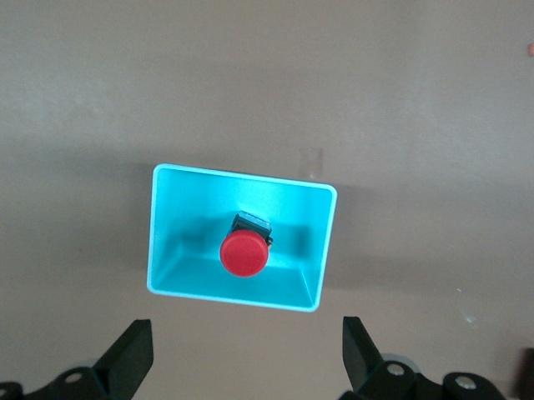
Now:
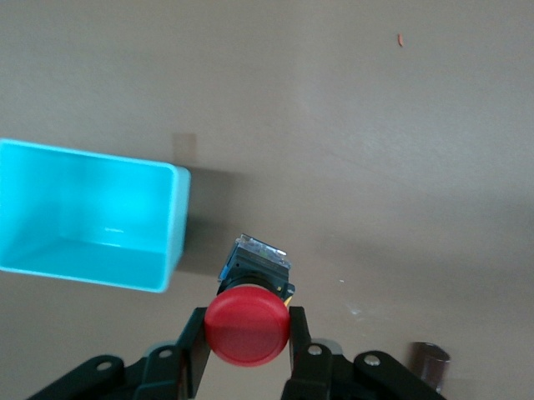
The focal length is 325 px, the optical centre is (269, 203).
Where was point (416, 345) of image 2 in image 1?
[529, 350]
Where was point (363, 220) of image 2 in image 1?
[483, 230]
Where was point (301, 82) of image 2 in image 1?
[430, 97]
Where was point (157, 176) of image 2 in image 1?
[281, 191]
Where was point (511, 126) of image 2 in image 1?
out of view
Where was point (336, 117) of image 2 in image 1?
[462, 130]
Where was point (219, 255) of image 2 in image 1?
[341, 268]
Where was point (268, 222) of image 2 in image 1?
[390, 235]
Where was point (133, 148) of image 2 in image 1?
[260, 165]
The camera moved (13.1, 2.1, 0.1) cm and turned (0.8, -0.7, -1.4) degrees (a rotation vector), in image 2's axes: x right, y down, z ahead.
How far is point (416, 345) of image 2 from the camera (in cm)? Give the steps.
In image 1: (529, 350)
Lens distortion: small
Without the rotation = (529, 350) rotated by (-0.8, 0.7, 1.4) degrees = (534, 363)
Disparity in x = 534 - 416 = 118 px
Pixels from centre = 534 - 269 = 265 px
Depth = (focal length * move right - pixels from centre * move ahead) / disparity = (325 * 13.1 - 265 * 0.1) / 118 = (4257.5 - 26.5) / 118 = 4231 / 118 = 35.9 cm
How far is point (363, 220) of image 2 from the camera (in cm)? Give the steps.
In image 1: (483, 230)
Lens distortion: small
Without the rotation = (483, 230) rotated by (-0.8, 0.7, 1.4) degrees = (488, 240)
Disparity in x = 488 - 363 = 125 px
Pixels from centre = 488 - 269 = 219 px
Depth = (focal length * move right - pixels from centre * move ahead) / disparity = (325 * 13.1 - 219 * 0.1) / 125 = (4257.5 - 21.9) / 125 = 4235.6 / 125 = 33.9 cm
